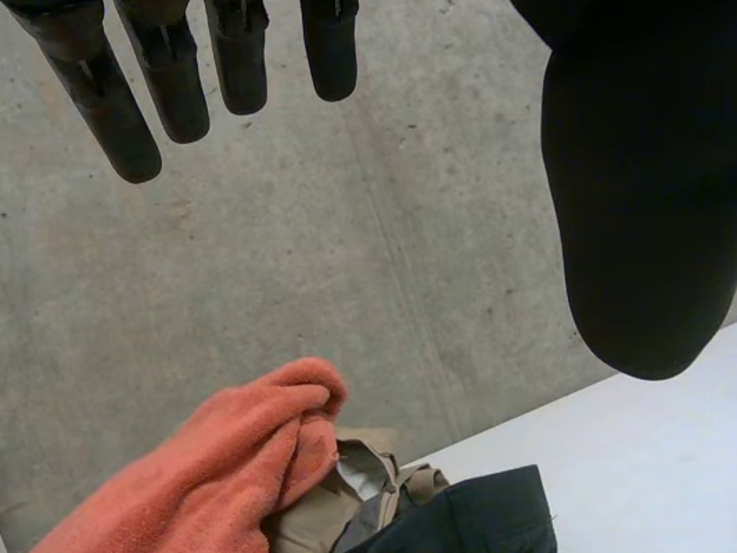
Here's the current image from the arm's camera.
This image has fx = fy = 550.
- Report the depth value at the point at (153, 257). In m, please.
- Around 0.661 metres.
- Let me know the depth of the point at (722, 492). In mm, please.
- It's roughly 452 millimetres from the lens.
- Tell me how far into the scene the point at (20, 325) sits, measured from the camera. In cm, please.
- Depth: 62.5 centimetres.
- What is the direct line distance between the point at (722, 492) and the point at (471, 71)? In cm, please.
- That's roughly 57.5 centimetres.
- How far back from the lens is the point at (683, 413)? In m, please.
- Approximately 0.608 metres.
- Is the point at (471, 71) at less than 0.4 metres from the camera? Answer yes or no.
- no
